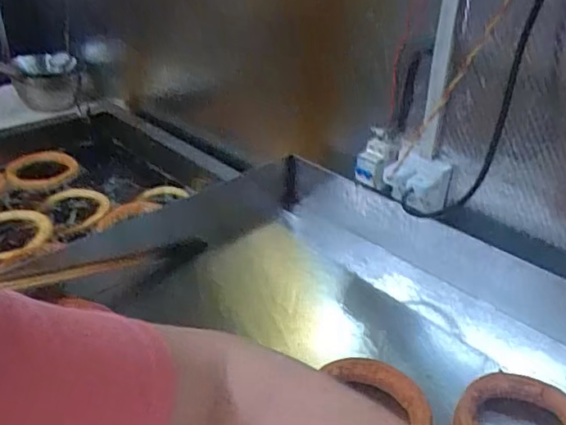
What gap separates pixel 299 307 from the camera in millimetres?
906

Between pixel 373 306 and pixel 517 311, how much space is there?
223 millimetres

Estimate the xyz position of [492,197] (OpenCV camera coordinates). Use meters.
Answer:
(0.318, -0.023, 0.793)

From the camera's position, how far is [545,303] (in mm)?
753

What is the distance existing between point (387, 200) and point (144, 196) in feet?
2.065

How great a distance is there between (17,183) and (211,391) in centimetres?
130.3

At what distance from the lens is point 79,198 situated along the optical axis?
1.342 metres

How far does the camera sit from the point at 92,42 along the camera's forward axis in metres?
1.598

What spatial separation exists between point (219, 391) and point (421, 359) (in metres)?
0.639

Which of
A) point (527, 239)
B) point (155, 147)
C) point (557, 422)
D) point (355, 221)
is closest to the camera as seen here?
point (557, 422)

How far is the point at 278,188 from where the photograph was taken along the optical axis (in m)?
1.196

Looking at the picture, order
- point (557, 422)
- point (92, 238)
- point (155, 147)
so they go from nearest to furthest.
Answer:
1. point (557, 422)
2. point (92, 238)
3. point (155, 147)

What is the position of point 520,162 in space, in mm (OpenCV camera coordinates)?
(342, -71, 749)

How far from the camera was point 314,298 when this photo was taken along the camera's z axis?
0.888 m

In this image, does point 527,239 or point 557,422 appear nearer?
point 557,422

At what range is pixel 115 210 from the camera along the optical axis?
122.6 cm

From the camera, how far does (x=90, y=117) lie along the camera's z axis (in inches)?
68.10

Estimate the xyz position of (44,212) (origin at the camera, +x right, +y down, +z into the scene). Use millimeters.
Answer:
(-539, -1, 1248)

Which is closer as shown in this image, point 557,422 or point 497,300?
point 557,422

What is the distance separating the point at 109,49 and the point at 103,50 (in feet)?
0.078

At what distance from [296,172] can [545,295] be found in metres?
0.549

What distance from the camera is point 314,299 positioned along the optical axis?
88.9cm

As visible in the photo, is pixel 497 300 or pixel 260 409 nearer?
pixel 260 409
